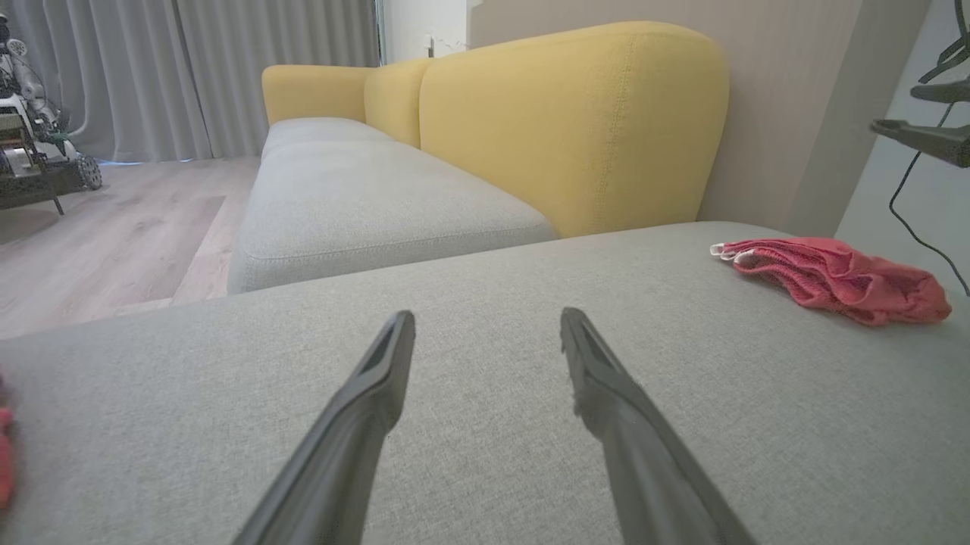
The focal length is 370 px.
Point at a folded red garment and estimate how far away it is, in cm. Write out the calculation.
Position in the image: (833, 277)
Edge pixels: (822, 310), (841, 241)
Span in pixels = √((841 - 822)² + (310 - 241)²) = 72 px
Actual span ≈ 6.3 cm
Distance from the camera = focal length · actual span / span in pixels = 370 · 6.3 / 72 = 32.4 cm
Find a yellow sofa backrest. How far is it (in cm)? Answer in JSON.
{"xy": [568, 121], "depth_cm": 70.2}
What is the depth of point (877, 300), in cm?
30.7
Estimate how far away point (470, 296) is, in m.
0.336
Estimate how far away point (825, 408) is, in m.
0.232
